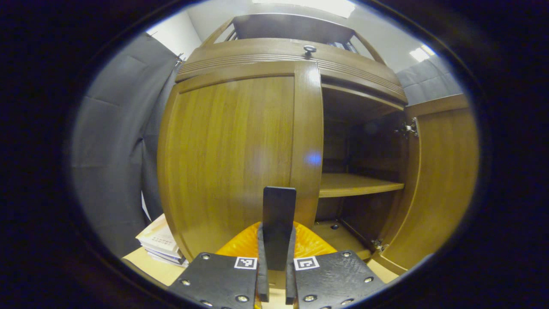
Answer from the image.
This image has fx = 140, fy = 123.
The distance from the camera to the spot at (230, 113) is 17.9cm.
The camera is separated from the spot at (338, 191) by 22.9cm.
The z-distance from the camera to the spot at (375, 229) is 29.7cm.
